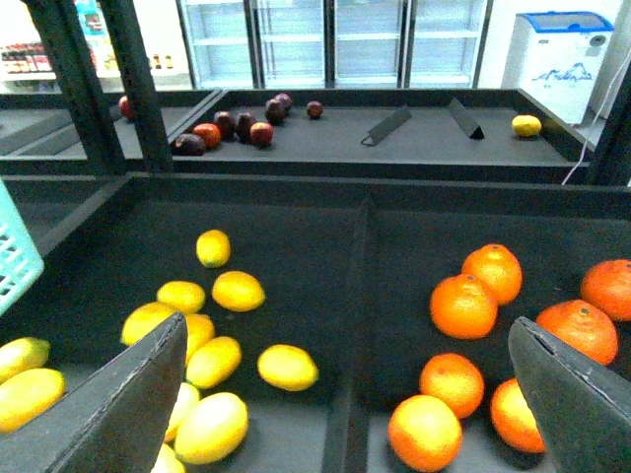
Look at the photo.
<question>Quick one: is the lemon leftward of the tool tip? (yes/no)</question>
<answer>yes</answer>
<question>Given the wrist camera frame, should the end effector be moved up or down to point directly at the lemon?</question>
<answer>down</answer>
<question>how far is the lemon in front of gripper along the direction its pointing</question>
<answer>11.1 inches</answer>
